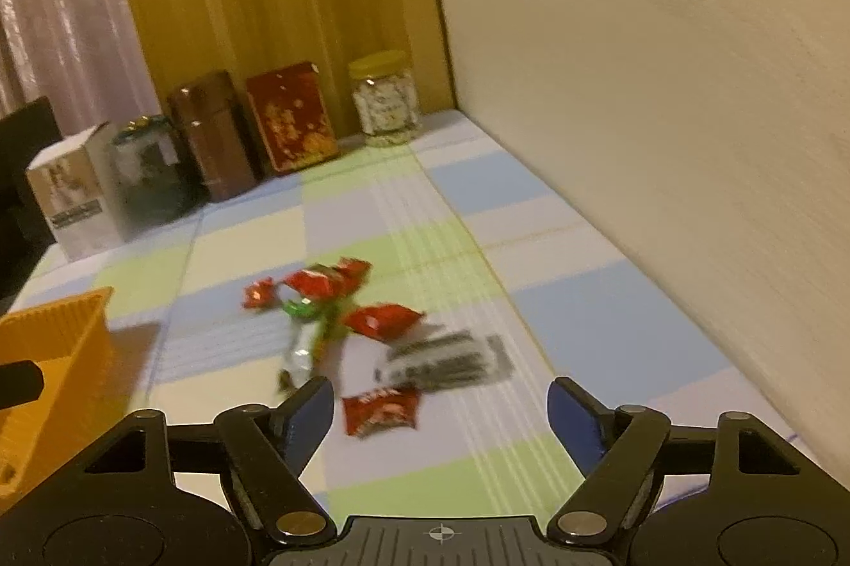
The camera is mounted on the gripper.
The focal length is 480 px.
Between the red snack packet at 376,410 and the brown canister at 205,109, the tinier object in reality is the red snack packet.
Taking the orange tray at 73,383 as reference, the red snack packet appears on the right side in the photo.
Considering only the image's vertical axis, the way the brown canister lies from the red snack packet is up.
Moving the brown canister over to the white box at 73,181 requires a horizontal shift in the frame to the left.
